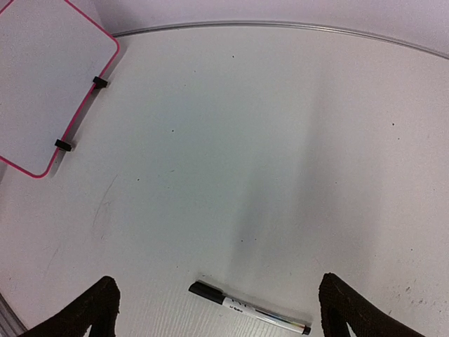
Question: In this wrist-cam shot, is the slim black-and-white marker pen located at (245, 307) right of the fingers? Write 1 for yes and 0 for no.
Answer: 1

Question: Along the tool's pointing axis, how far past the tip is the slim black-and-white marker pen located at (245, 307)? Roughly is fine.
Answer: 8 cm

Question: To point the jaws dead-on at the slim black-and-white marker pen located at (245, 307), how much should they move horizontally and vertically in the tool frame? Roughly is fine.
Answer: right by 3 cm, then down by 15 cm

